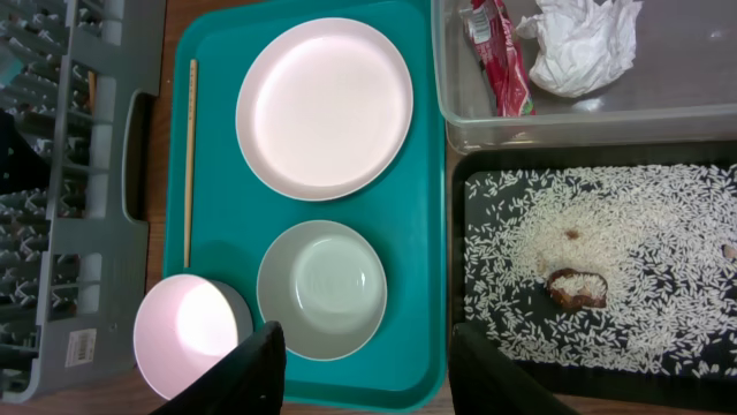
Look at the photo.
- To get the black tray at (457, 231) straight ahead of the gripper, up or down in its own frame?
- Move down.
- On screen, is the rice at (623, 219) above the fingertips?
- Yes.
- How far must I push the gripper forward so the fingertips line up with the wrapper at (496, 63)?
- Still 0.283 m.
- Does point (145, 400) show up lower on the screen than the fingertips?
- Yes.
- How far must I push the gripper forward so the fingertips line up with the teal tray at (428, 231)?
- Still 0.237 m.
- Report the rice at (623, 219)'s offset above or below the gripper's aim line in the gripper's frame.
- Move the gripper 0.066 m down.
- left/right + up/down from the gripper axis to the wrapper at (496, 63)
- Shift 0.115 m right and 0.049 m up.
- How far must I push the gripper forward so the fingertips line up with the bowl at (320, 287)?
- Still 0.230 m.
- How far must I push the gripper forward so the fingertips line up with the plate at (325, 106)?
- Still 0.322 m.
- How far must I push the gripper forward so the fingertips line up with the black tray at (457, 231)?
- Still 0.229 m.
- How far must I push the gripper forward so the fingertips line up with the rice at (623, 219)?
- Still 0.204 m.
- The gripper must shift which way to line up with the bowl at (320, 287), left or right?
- Left, no doubt.
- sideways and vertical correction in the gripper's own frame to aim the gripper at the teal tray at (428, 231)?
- Shift 0.058 m right and 0.095 m down.
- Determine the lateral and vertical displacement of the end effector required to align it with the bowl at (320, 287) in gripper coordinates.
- Move the gripper 0.045 m left and 0.155 m down.
